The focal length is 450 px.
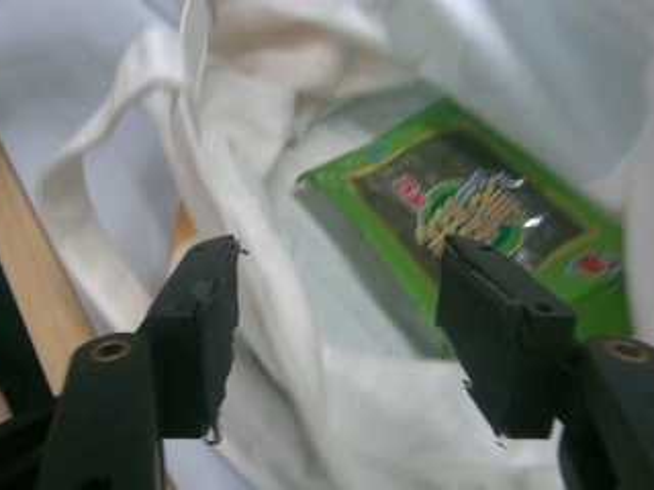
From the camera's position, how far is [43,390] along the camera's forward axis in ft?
0.913

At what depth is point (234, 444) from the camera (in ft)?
0.604

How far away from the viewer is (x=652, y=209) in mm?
202

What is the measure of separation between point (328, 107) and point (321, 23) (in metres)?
0.051

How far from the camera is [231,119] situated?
0.235m

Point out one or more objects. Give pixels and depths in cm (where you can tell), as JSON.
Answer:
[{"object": "white cloth", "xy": [319, 337]}, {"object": "packet", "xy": [485, 217], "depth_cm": 22.4}]

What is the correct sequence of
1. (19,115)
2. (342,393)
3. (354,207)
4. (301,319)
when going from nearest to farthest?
(301,319) < (342,393) < (354,207) < (19,115)

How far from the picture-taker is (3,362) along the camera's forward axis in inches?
11.39

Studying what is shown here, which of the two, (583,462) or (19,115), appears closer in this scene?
(583,462)

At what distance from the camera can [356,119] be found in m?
0.288

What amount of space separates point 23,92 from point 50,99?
0.025 metres

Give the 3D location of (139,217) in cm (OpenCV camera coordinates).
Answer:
(-10.8, -1.6, 25.0)

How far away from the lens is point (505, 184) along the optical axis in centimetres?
23.4

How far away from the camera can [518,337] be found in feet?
0.242

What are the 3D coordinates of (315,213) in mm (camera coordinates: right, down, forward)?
(-7, -18, 249)

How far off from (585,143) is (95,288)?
24.6 cm

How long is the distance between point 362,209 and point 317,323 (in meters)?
0.060

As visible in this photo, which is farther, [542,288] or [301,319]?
[301,319]
